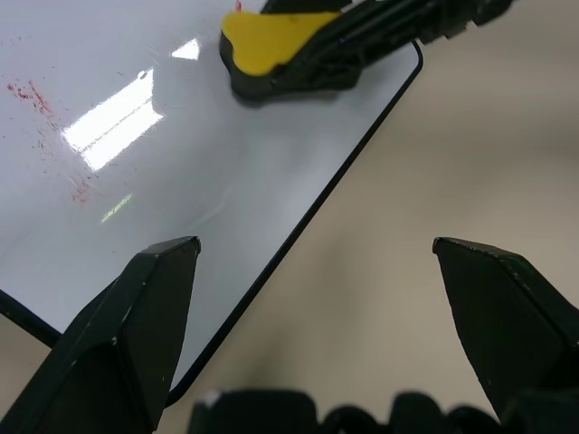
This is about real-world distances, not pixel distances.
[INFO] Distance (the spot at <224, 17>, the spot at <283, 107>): 48 mm
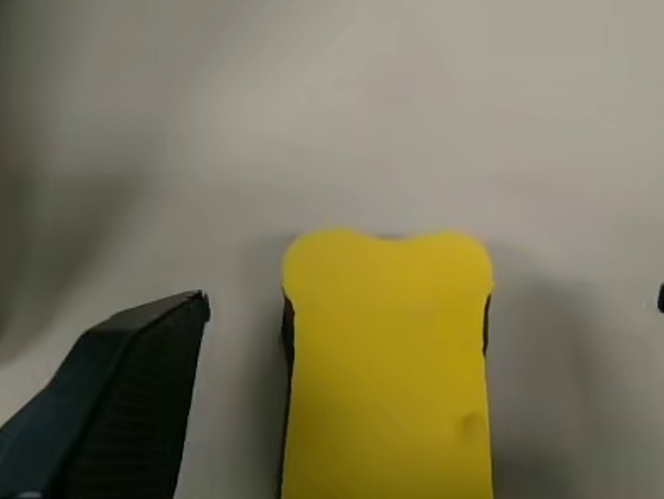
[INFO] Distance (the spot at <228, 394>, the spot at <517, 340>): 54 mm
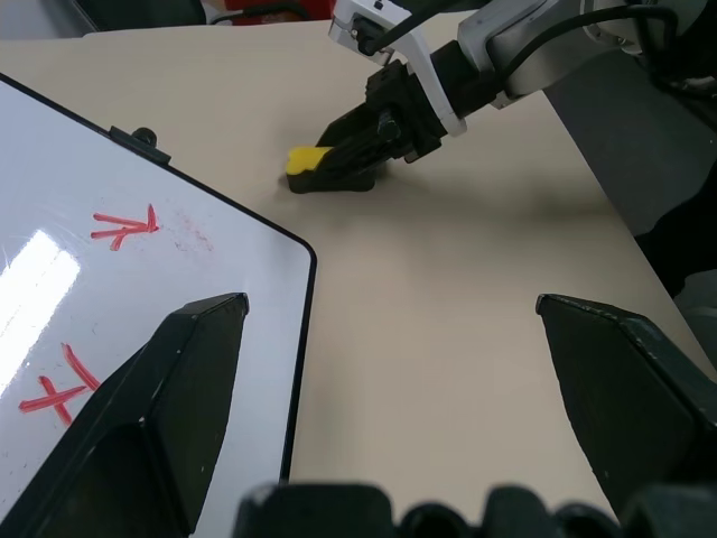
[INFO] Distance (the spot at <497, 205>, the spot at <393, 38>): 137 mm
